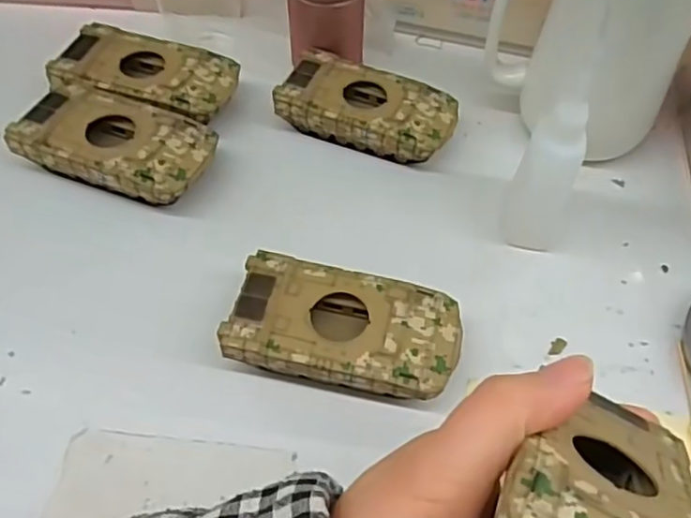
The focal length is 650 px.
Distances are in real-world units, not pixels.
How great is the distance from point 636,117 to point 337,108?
16.5 cm

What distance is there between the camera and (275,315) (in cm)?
27.8

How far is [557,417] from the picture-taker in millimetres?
164

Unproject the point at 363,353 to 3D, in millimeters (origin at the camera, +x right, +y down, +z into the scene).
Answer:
(7, 39, 268)

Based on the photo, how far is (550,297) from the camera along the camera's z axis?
314 mm

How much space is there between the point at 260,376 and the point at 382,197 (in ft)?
0.400

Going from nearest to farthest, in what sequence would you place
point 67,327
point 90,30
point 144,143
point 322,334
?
1. point 322,334
2. point 67,327
3. point 144,143
4. point 90,30

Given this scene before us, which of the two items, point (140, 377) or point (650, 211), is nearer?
point (140, 377)

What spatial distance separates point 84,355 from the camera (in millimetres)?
295

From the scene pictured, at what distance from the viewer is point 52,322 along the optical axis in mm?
304

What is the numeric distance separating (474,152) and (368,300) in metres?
0.135

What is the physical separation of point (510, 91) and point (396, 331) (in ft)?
0.584

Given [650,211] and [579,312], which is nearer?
[579,312]

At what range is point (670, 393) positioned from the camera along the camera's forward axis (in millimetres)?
284

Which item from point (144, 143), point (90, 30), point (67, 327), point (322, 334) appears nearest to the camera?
point (322, 334)

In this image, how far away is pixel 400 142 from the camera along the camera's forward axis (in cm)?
34.7

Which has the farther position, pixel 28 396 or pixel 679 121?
pixel 679 121

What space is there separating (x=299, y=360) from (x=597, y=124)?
0.210 meters

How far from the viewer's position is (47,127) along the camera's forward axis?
34.1 cm

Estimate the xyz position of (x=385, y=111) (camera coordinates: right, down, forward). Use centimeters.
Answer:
(2.2, -8.1, 35.6)

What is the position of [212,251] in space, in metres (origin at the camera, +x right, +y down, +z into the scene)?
(-0.066, -0.004, 0.330)

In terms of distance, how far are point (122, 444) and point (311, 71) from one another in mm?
219

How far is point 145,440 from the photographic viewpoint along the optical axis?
27.3 centimetres
